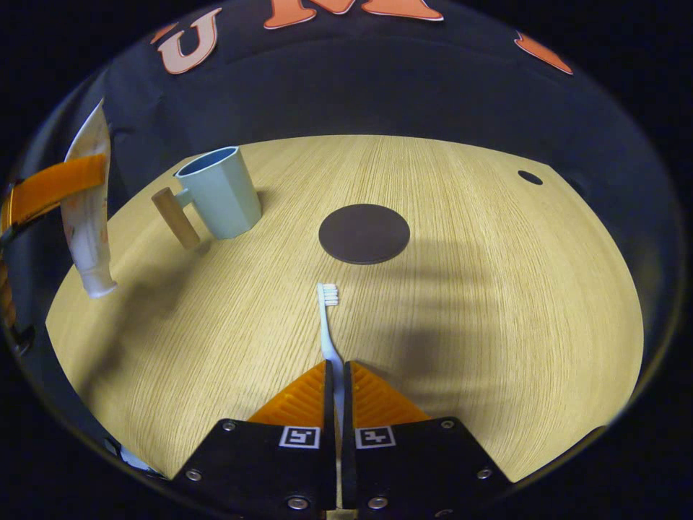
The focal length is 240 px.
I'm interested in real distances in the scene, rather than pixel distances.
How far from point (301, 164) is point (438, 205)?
227 millimetres

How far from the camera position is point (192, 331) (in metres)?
0.150

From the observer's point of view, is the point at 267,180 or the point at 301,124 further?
the point at 301,124

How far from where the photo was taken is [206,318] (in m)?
0.158

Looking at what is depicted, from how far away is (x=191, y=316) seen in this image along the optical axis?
0.523ft

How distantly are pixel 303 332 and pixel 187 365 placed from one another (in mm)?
101

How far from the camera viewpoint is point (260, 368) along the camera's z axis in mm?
130

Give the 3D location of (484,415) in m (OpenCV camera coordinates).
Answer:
(0.091, 0.111, 0.094)

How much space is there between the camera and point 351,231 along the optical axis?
0.693 ft

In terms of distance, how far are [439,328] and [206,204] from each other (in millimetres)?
231

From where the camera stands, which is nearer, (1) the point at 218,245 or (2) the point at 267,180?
(1) the point at 218,245

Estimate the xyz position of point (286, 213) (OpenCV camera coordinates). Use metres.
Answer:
(-0.066, -0.059, 0.244)

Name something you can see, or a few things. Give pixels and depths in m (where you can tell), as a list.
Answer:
- wooden table [484,303]: 0.149 m
- coaster [364,234]: 0.208 m
- white toothbrush [327,326]: 0.151 m
- cup [219,191]: 0.180 m
- hanging toothpaste tube [86,217]

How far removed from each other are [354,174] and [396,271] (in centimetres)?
18.6

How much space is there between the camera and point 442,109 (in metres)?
0.329

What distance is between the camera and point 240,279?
184 mm

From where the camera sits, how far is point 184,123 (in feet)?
1.256

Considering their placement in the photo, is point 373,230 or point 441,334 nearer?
point 441,334
